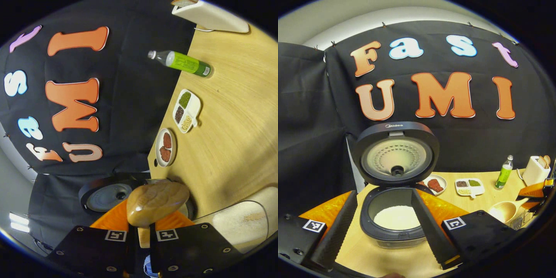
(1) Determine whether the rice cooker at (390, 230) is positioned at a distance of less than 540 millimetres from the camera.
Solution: Yep
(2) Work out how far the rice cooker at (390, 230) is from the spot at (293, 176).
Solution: About 676 millimetres
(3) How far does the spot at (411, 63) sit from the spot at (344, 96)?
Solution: About 665 millimetres
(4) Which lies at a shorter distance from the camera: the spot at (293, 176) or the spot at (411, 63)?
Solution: The spot at (293, 176)
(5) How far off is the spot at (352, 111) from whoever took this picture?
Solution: About 945 millimetres
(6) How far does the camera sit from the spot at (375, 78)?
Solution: About 768 millimetres
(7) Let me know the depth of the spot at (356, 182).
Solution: About 1219 millimetres
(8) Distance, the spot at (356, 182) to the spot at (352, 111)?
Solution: About 920 millimetres
